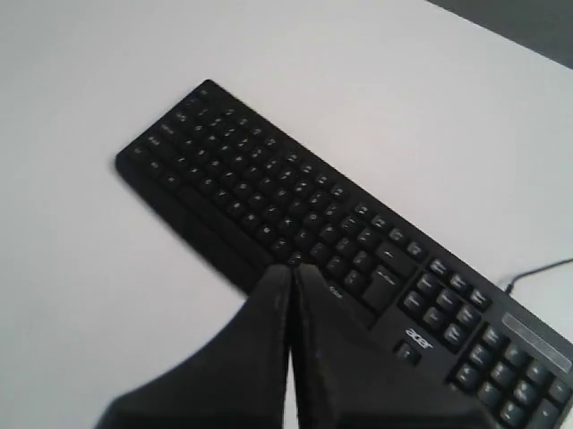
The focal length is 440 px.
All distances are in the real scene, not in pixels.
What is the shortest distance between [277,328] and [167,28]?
528 mm

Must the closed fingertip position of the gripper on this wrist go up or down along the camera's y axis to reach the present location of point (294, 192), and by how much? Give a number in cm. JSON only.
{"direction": "up", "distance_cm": 3.7}

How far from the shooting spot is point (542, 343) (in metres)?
0.36

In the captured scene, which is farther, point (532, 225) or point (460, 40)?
point (460, 40)

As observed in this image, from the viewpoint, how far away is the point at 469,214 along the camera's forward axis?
1.391 ft

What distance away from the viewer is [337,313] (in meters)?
0.09

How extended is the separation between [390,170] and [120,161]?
0.27 metres

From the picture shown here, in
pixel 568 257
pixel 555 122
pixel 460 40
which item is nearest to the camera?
pixel 568 257

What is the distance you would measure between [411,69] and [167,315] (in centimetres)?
37.2

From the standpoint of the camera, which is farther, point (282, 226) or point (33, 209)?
point (33, 209)

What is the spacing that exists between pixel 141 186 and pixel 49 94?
0.17 metres

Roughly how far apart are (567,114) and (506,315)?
0.801 feet

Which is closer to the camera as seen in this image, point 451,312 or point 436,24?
point 451,312

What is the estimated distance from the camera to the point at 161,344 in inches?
14.87

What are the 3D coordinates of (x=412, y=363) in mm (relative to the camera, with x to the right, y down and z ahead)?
(100, 133, 351)

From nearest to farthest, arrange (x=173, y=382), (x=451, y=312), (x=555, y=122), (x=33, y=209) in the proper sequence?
(x=173, y=382)
(x=451, y=312)
(x=33, y=209)
(x=555, y=122)

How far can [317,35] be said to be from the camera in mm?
534

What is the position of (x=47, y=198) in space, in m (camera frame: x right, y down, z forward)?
(-0.234, 0.003, 0.437)

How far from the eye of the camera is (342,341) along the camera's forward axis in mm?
77

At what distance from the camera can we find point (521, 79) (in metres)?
0.50

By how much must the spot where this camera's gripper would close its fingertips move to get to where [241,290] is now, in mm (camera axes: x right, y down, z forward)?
(-41, 50, 271)

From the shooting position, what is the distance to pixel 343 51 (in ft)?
1.71

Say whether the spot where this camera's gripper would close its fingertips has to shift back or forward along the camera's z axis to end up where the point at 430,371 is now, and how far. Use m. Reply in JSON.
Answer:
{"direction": "forward", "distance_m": 0.230}

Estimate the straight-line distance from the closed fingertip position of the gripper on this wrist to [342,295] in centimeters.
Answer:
26.2

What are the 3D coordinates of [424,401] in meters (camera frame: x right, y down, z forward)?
(0.017, 0.026, 0.055)

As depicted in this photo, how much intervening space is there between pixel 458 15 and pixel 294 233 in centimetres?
35.9

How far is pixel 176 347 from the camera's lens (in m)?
0.38
